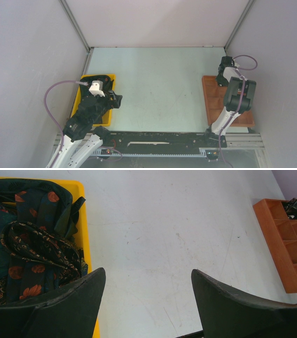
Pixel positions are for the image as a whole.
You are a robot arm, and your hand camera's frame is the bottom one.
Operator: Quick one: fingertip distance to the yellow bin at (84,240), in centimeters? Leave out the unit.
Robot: 20.4
